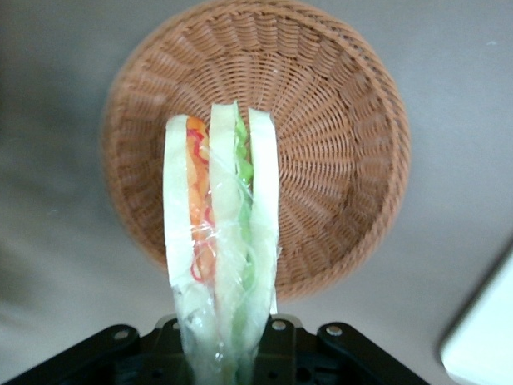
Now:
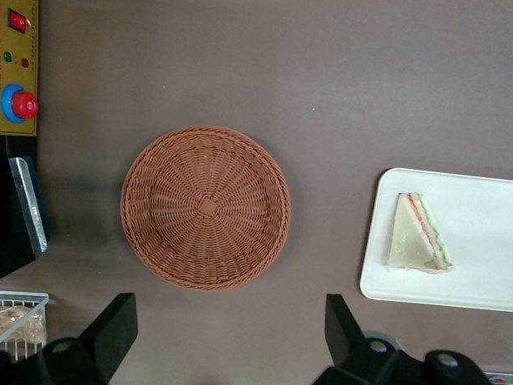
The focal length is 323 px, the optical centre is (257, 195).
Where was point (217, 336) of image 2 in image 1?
hidden
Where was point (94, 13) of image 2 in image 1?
out of view
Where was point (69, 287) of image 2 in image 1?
[1, 219]
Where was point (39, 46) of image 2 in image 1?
out of view
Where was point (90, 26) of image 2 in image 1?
out of view
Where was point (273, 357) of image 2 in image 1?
out of view
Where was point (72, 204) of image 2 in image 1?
[31, 90]
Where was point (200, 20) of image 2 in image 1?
out of view
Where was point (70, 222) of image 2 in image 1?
[22, 118]
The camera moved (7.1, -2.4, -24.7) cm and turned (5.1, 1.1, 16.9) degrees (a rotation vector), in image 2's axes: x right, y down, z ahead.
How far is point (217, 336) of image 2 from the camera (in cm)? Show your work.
In image 1: hidden, so can't triangulate
Depth by eye ≈ 66.4 cm
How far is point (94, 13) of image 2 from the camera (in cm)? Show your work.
In image 1: out of view, so can't triangulate
Depth by eye ≈ 54.0 cm
